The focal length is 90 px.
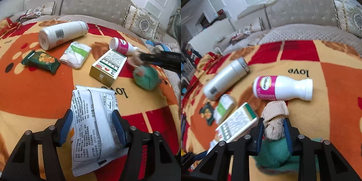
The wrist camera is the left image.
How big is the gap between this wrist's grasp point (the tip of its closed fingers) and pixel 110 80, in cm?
6.7

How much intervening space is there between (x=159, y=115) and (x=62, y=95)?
228mm

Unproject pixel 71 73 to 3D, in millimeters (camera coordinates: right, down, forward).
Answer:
(-38, -34, 165)

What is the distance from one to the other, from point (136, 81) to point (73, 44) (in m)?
0.17

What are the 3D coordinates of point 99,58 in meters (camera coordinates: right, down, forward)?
(0.019, -0.064, 0.166)

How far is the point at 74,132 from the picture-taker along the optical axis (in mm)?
107

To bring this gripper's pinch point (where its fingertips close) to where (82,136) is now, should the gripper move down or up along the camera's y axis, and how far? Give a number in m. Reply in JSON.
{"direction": "down", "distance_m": 0.024}

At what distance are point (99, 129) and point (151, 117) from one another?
0.13m

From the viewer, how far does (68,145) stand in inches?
3.85

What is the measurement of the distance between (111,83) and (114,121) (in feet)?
0.25

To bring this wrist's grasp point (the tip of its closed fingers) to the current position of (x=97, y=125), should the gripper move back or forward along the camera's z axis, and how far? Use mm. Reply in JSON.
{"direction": "back", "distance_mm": 27}

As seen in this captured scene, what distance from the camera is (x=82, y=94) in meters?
0.13

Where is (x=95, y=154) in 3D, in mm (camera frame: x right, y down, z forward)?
(6, 79, 84)

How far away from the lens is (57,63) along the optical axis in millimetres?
159

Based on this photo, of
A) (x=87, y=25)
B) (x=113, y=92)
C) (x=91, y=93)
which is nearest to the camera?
(x=91, y=93)

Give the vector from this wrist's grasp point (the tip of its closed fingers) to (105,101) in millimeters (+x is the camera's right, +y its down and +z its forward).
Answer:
(20, -18, 1)

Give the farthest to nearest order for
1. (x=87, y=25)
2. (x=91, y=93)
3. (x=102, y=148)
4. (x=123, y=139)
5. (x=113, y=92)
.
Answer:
(x=87, y=25) → (x=113, y=92) → (x=91, y=93) → (x=102, y=148) → (x=123, y=139)

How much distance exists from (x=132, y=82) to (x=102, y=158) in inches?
6.90

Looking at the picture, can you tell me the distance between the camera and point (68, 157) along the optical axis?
0.287 feet

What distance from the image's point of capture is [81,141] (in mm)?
97

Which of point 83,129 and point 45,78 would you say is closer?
point 83,129

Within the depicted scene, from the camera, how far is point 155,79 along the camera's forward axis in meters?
0.16

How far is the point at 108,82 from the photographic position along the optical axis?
0.523 feet

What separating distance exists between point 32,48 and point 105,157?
0.30 metres

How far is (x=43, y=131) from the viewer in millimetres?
68

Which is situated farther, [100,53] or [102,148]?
[100,53]

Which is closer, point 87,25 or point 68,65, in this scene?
point 68,65
